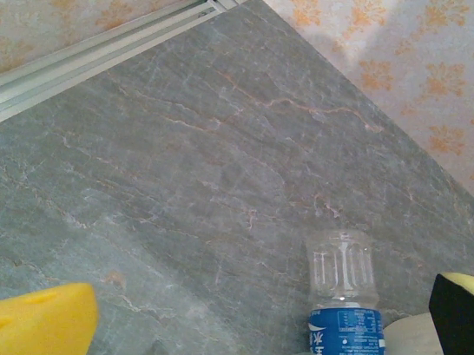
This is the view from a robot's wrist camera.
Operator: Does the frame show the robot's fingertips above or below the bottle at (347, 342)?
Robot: above
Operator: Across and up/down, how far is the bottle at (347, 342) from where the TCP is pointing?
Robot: right: 6.9 cm, down: 17.6 cm
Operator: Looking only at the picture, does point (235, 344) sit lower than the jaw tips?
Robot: yes
